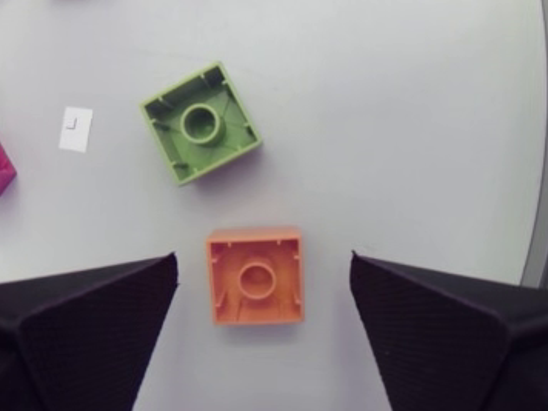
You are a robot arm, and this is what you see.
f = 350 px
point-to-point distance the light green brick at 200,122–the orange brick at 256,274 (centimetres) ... 5.6
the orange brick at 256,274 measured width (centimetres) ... 3.0
